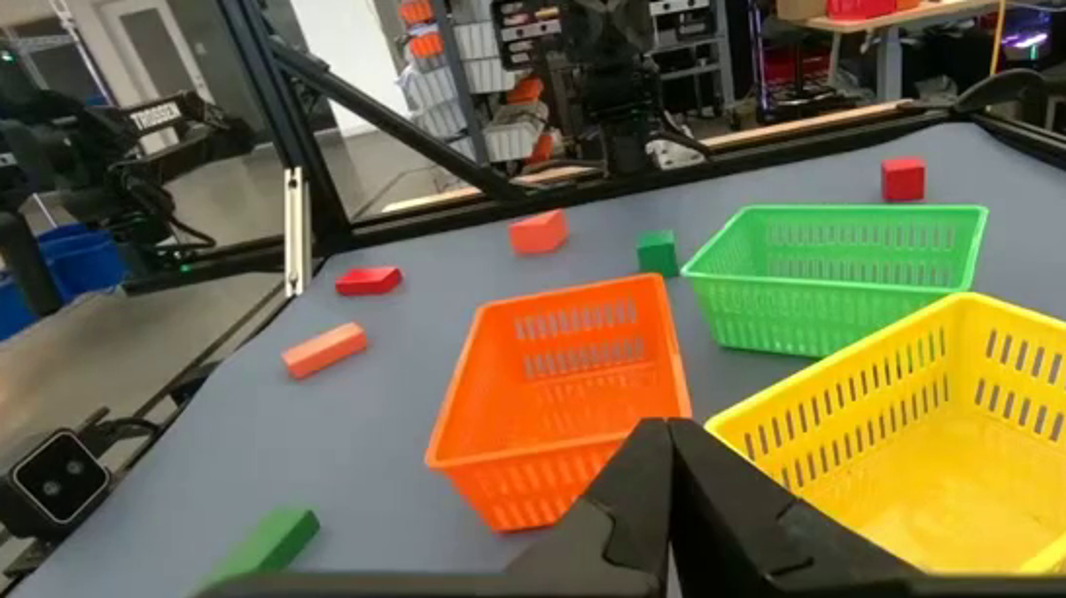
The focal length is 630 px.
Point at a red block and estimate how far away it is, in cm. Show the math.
Position in the image: (369, 281)
Edge pixels: (335, 283), (401, 278)
Apparent size = √((401 − 335)² + (283 − 278)²) = 66 px
Real size ≈ 6.6 cm
Depth = focal length × real size / apparent size = 630 × 6.6 / 66 = 63.0 cm
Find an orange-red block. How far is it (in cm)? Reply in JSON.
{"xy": [342, 341], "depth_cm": 48.9}
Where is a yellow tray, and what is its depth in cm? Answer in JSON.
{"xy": [1000, 439], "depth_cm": 27.4}
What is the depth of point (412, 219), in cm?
74.6
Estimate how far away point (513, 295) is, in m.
0.533
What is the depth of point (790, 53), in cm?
343.4
